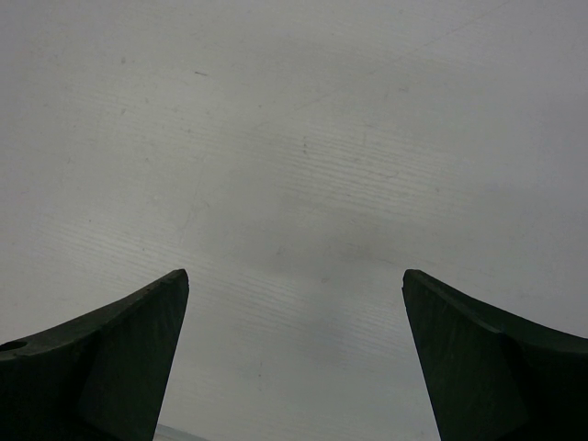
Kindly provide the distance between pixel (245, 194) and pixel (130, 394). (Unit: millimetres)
Approx. 182 mm.

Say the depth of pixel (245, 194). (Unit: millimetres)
Approx. 267 mm.

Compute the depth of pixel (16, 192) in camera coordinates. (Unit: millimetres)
Approx. 284 mm.

